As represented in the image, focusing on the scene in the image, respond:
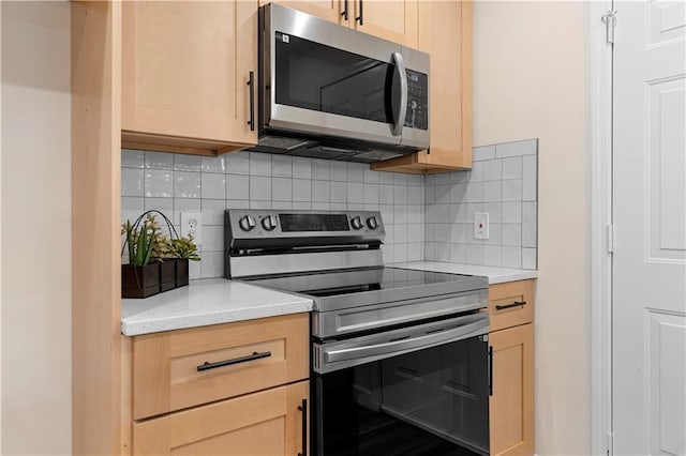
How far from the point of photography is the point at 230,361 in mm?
1186

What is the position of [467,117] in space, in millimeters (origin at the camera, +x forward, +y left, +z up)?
(2254, -587, 522)

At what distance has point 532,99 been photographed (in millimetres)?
2059

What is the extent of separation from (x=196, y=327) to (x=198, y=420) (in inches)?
8.9

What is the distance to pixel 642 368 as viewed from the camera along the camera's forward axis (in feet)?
5.73

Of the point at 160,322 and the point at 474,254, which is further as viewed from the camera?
the point at 474,254

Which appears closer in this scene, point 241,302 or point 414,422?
point 241,302

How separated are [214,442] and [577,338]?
1.45 meters

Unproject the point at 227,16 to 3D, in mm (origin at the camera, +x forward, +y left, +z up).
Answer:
(1505, 362, 665)

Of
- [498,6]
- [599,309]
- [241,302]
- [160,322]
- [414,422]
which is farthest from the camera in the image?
[498,6]

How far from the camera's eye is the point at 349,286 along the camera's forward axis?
1604 millimetres

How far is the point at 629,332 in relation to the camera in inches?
69.8

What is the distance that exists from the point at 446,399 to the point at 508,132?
120 centimetres

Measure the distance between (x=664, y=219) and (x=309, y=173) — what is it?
1351mm

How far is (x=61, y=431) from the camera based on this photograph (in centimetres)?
142

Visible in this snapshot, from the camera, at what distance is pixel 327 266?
2037mm

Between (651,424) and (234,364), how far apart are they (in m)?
1.53

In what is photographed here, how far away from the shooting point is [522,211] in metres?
2.09

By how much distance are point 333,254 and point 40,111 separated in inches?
46.0

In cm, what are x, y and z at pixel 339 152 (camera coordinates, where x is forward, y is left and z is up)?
(197, 2, 31)

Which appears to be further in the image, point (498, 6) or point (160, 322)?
point (498, 6)

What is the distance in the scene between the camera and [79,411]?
53.6 inches

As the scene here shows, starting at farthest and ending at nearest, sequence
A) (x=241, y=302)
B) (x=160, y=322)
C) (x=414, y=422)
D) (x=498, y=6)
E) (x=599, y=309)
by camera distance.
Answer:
(x=498, y=6)
(x=599, y=309)
(x=414, y=422)
(x=241, y=302)
(x=160, y=322)
